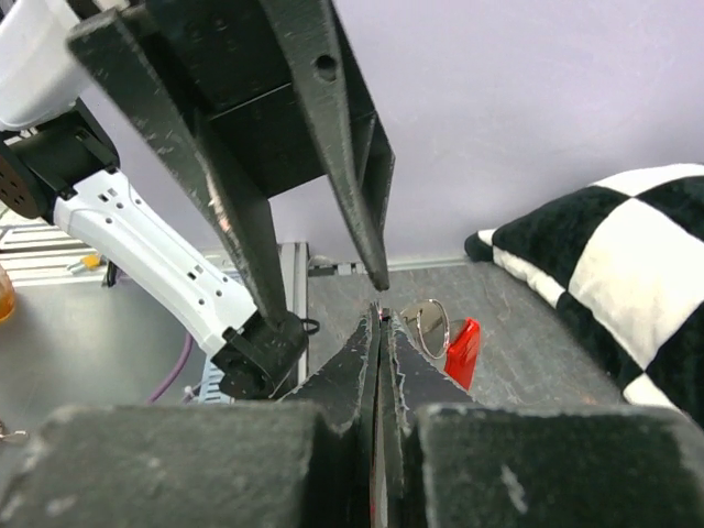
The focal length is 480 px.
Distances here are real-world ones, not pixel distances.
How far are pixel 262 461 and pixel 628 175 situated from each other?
2.297ft

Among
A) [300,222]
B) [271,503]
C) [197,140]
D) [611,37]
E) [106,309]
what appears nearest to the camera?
[271,503]

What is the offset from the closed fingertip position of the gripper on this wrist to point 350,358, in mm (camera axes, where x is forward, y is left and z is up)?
(-46, 9, -3)

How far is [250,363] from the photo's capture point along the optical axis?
45.1cm

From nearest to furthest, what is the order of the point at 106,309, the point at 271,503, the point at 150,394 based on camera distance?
the point at 271,503 < the point at 150,394 < the point at 106,309

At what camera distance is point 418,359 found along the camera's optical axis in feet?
0.332

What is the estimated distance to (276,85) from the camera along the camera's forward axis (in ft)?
0.632

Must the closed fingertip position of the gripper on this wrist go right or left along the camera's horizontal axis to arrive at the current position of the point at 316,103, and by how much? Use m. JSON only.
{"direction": "left", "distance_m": 0.022}

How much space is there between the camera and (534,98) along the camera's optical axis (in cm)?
66.8

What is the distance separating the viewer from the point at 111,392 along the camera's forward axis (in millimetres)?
591

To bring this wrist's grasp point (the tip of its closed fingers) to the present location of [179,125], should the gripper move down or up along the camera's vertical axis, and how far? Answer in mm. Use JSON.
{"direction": "up", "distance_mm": 66}

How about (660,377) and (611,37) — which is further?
(611,37)

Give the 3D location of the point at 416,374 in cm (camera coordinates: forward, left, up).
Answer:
(9.2, -1.3, -2.2)

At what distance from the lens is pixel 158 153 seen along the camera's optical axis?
17.5 centimetres

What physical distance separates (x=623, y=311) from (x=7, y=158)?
24.42 inches

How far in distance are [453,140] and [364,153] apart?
1.812 ft

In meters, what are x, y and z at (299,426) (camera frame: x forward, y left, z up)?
(0.034, 0.004, -0.011)

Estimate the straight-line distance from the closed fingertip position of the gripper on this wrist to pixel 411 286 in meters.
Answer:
0.571

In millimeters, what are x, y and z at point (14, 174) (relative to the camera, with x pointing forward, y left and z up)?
(406, 274, 73)

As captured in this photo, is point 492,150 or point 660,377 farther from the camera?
point 492,150

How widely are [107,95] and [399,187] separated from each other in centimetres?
60.8

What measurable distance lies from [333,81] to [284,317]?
88 mm

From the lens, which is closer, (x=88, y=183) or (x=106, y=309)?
(x=88, y=183)

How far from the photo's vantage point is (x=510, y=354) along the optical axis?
0.607 metres

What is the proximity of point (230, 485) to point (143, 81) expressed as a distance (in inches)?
6.62

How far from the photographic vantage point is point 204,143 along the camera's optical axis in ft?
0.585

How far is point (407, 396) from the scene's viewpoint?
8.1 centimetres
